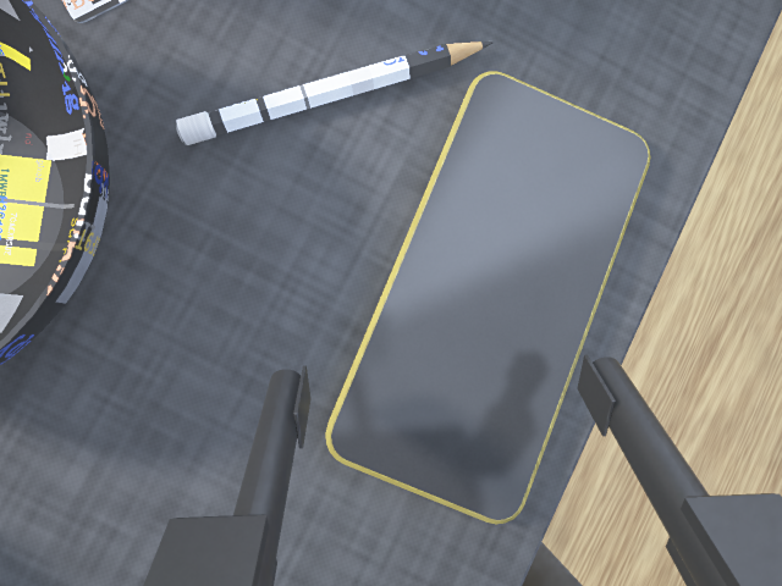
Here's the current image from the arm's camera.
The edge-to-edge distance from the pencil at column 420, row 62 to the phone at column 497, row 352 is 0.3 inches.
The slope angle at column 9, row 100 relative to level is 36°.
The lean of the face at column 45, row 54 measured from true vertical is 32°.
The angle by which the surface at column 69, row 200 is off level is 34°.
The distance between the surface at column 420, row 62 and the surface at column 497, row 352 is 4.3 inches.
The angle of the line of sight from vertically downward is 7°.
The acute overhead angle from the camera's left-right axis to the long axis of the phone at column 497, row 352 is 67°.
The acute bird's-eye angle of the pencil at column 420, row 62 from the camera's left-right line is 19°.
